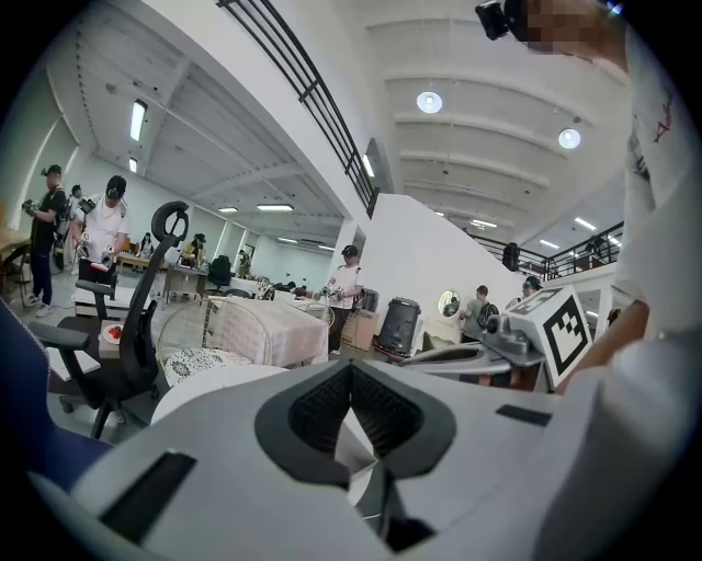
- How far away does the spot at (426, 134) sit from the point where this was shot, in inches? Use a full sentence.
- The spot at (426, 134) lies at roughly 149in from the camera.
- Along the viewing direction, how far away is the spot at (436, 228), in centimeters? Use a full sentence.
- From the lens, the spot at (436, 228) is about 359cm away.
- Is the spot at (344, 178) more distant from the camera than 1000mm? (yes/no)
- yes
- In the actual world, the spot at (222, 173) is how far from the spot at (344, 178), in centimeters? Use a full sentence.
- The vector from the spot at (222, 173) to the spot at (344, 178) has a length of 275cm.
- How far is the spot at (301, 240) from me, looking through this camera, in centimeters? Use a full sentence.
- Relative to the camera, the spot at (301, 240) sits at a depth of 530cm.
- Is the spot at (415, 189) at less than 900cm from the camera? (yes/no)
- yes
